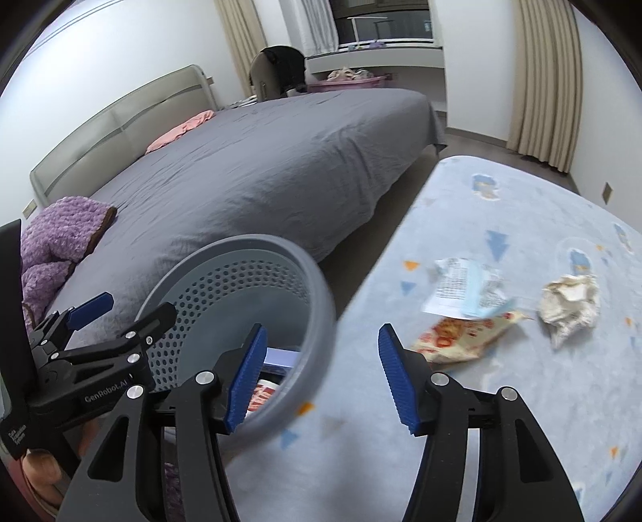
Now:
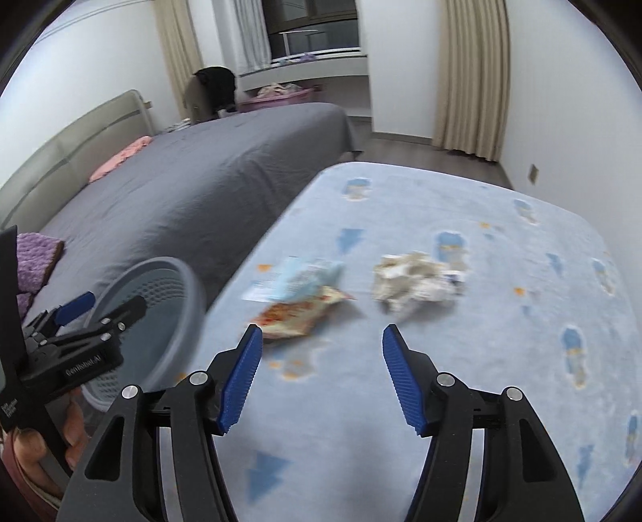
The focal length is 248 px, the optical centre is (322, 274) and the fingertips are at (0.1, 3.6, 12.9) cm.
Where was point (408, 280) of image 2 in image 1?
[580, 304]
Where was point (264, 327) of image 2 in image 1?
[445, 349]
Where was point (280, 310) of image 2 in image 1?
[453, 326]
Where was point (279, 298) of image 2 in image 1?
[474, 314]
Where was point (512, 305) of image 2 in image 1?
[625, 335]
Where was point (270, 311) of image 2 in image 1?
[441, 326]
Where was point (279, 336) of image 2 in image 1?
[459, 359]
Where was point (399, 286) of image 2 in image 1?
[572, 309]
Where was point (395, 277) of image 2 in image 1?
[575, 300]
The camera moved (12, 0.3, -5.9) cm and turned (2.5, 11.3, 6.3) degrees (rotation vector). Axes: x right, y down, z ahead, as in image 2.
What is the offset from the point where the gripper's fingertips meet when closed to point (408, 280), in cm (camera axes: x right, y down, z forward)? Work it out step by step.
Match in image 1: (580, 304)
Lens distortion: too large to triangulate
Depth by eye ≈ 22.3 cm
Right of the camera ≈ 8.1 cm
Down from the camera ≈ 0.6 cm
From the fingertips = (right, down, depth) - fingertips = (8.1, 0.6, 22.3) - (0.1, 3.6, 12.9) = (8.0, -3.0, 9.4) cm
Between the fingers? no
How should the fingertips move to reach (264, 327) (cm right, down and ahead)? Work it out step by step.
Match in image 1: (445, 349)
Lens distortion: too large to triangulate
Depth by eye ≈ 23.2 cm
Right of the camera ≈ -5.6 cm
Down from the camera ≈ 5.2 cm
From the fingertips = (right, down, depth) - fingertips = (-5.6, 5.2, 23.2) - (0.1, 3.6, 12.9) = (-5.7, 1.6, 10.3) cm
Between the fingers? no
